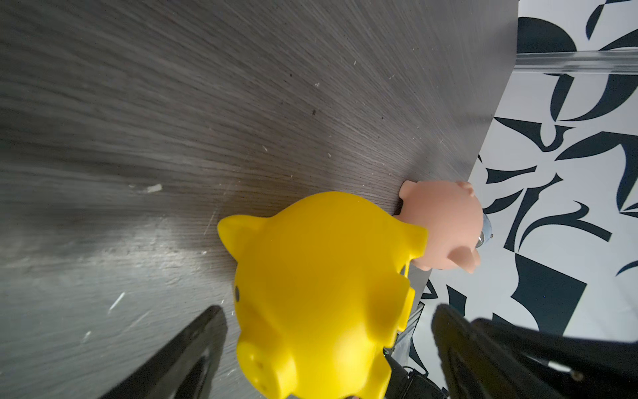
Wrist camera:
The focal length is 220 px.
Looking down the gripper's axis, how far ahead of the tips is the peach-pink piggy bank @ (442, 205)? 173 mm
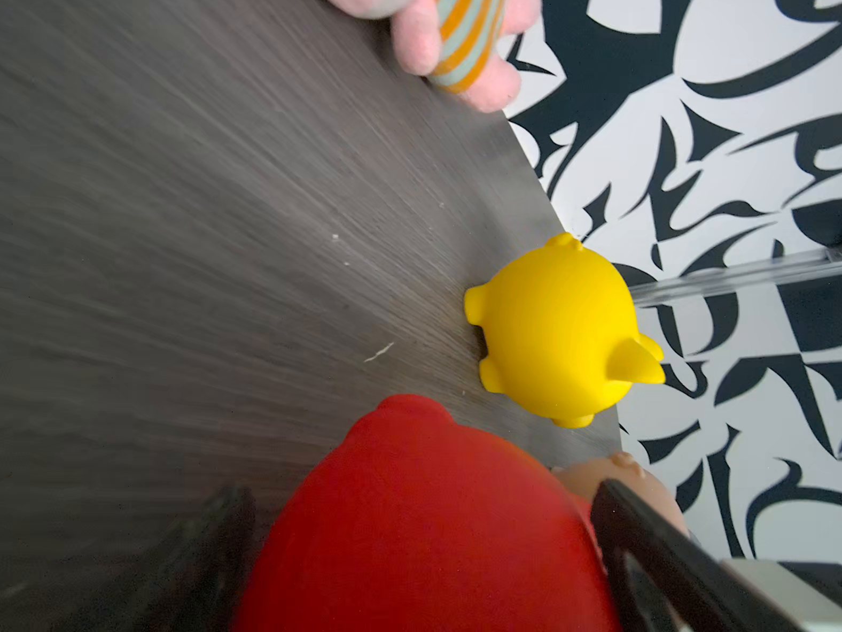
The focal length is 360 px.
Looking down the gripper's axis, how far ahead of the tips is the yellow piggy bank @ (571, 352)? 115 mm
